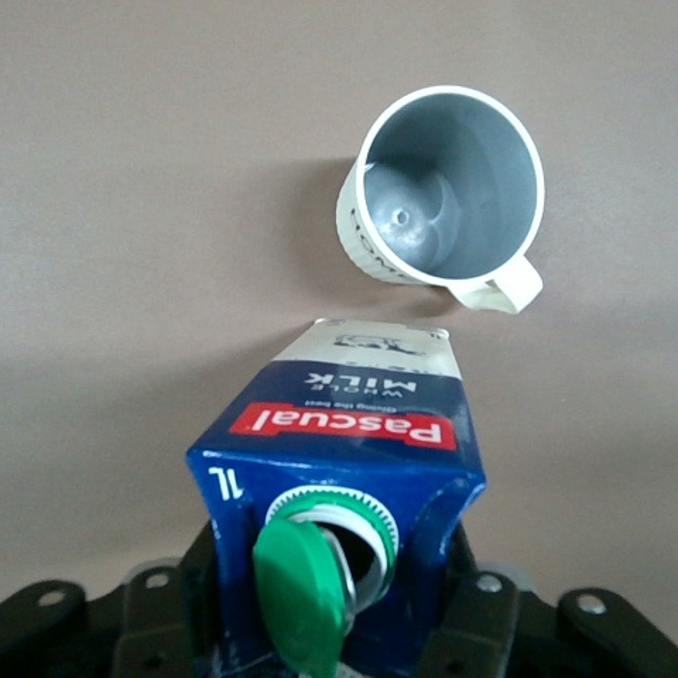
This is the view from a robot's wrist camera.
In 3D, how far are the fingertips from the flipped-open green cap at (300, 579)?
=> 2.2 in.
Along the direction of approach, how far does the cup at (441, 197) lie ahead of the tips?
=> 6.7 in.
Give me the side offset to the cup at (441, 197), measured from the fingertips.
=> 2.0 in to the right.
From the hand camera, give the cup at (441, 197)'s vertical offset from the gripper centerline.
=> 5.3 in up.
